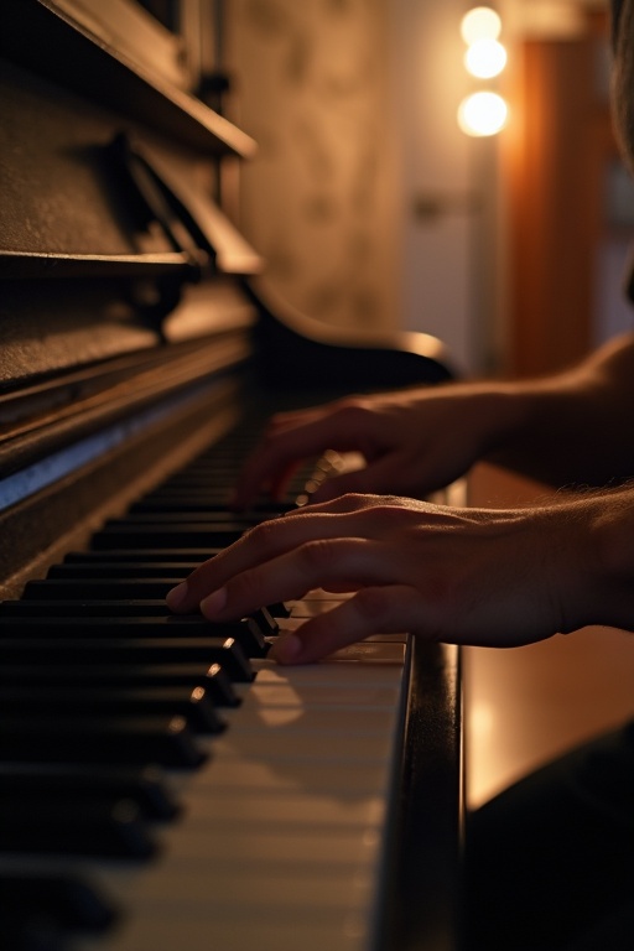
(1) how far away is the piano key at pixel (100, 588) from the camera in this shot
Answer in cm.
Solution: 81.8
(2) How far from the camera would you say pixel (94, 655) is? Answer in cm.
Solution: 71.7
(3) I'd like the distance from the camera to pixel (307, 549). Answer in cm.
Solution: 74.2
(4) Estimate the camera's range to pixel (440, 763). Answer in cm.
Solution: 67.5
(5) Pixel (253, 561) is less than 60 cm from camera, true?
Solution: no
